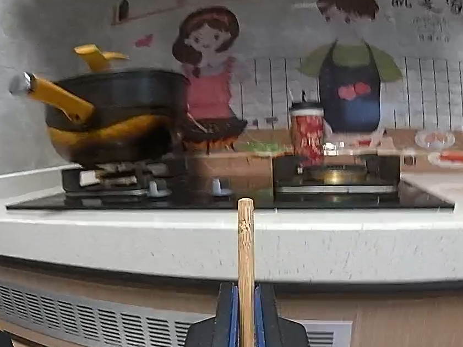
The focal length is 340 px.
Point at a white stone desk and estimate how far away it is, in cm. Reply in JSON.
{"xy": [357, 239], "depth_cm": 28.2}
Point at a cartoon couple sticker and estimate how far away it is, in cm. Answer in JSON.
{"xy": [351, 74], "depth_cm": 79.0}
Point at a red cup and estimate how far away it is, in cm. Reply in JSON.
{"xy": [307, 137], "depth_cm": 77.1}
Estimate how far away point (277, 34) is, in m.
0.813
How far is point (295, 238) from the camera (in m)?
0.295
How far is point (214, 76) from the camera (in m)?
0.870
